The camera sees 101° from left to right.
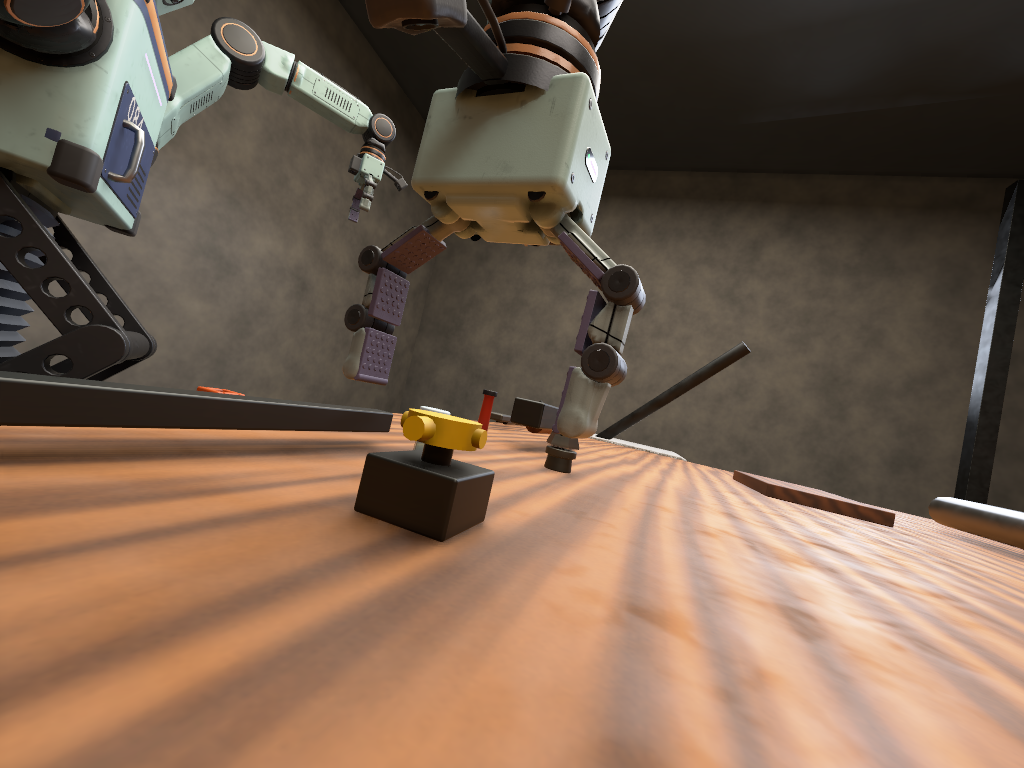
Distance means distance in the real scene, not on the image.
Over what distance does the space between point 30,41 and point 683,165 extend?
4.156 metres

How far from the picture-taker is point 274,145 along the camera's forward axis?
2603 millimetres

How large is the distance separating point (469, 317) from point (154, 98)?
3.664 metres

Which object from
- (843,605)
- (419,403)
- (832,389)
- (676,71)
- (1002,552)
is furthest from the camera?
(419,403)

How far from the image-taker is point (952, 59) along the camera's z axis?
2.322 m

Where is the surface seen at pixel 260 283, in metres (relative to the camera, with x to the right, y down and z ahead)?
(-1.613, -0.645, 2.692)

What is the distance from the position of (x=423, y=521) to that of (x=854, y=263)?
13.921ft

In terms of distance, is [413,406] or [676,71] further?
[413,406]

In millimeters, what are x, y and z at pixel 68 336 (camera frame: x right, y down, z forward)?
(-523, -56, 495)

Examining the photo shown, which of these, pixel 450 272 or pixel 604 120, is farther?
pixel 450 272

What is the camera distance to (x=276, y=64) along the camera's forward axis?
922 mm

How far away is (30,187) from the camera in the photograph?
0.512 metres

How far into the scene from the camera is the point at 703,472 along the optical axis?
1.247 metres

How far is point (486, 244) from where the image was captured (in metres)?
4.328

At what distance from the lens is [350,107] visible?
40.35 inches

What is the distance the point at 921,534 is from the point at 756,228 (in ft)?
11.209

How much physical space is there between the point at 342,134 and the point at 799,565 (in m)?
3.675

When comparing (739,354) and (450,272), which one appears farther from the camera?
(450,272)

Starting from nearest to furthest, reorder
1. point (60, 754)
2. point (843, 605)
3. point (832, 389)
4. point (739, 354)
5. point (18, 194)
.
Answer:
point (60, 754) → point (843, 605) → point (18, 194) → point (739, 354) → point (832, 389)

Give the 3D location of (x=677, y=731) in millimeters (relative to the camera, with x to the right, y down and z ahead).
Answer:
(40, 85, 102)

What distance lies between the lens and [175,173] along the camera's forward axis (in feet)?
7.037

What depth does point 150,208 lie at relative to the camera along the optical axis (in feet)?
6.809

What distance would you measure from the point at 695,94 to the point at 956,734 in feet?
12.154
